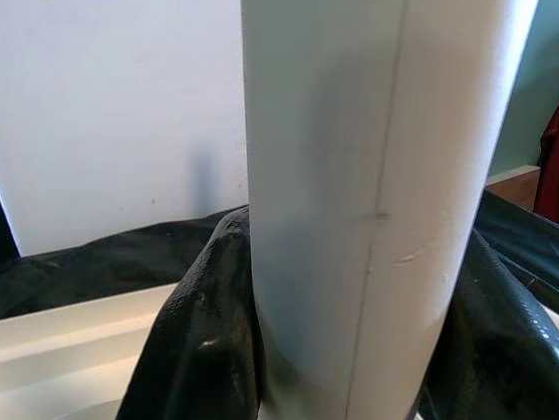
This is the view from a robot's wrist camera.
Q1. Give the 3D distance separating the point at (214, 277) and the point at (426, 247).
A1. 3.2 cm

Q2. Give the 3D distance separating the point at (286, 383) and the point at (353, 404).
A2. 1.1 cm

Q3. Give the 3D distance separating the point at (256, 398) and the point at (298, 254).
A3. 2.7 cm

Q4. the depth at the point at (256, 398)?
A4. 6.6 cm

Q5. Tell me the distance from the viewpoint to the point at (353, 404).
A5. 6.3 cm

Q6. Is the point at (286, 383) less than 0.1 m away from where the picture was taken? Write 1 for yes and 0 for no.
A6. 1

